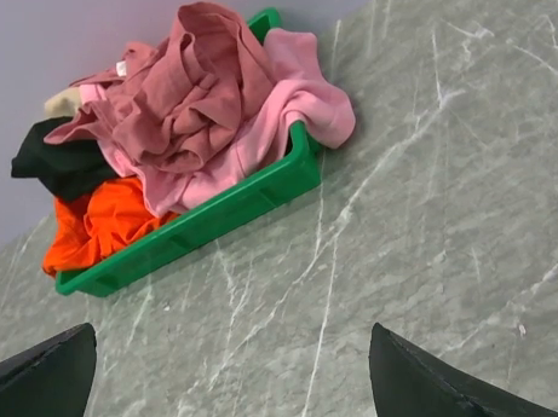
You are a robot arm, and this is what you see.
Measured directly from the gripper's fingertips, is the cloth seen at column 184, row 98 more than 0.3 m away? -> Yes.
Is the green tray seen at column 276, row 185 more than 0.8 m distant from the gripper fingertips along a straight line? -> No.
